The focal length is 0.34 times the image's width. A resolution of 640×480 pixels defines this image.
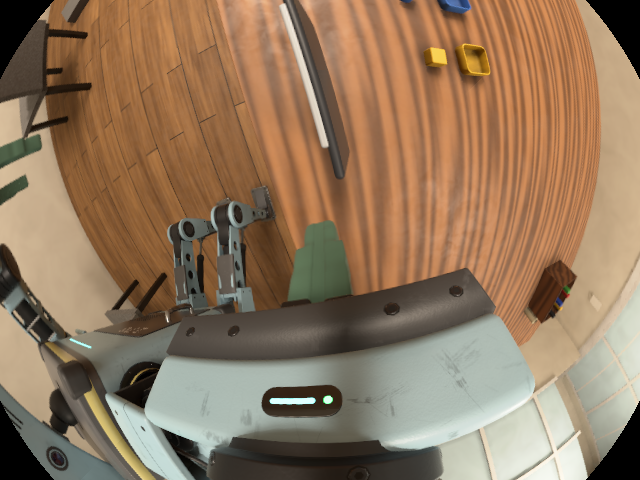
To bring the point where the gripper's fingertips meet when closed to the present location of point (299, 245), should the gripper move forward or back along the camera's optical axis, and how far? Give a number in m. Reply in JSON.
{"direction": "forward", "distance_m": 0.252}

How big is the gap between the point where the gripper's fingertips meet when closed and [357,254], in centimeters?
27.5

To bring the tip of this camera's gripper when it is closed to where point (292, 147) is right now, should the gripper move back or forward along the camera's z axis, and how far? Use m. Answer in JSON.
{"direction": "forward", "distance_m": 0.161}

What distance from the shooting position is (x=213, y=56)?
0.712 meters

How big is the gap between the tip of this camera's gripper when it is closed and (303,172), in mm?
212

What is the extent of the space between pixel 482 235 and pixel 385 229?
249 mm

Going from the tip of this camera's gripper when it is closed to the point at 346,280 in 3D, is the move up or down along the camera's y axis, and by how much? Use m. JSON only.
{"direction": "down", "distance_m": 0.021}

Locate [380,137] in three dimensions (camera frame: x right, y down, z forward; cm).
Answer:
(9.5, -16.1, 30.5)

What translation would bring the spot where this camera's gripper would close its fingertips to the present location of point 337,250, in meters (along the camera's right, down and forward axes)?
(0.007, 0.009, -0.041)

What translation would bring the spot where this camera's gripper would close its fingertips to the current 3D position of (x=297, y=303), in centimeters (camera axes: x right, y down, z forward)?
(-1.1, 2.9, -7.1)

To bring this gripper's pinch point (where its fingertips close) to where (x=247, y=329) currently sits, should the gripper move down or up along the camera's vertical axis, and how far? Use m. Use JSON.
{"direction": "down", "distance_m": 0.033}

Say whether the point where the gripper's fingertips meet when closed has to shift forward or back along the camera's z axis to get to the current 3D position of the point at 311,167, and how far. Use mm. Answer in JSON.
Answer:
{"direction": "forward", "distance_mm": 178}

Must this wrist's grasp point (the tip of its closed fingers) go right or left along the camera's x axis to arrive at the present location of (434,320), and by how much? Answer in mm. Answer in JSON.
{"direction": "right", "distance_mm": 28}

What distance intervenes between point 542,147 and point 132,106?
183.4cm

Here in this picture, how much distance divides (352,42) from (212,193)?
1.093m

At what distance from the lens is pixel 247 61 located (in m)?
0.238

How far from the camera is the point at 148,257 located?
4.362ft

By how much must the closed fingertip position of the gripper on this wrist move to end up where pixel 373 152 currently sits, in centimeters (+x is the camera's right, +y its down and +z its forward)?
(8.3, -13.5, 16.5)

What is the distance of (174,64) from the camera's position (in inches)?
27.42

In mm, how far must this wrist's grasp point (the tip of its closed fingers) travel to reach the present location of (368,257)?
286
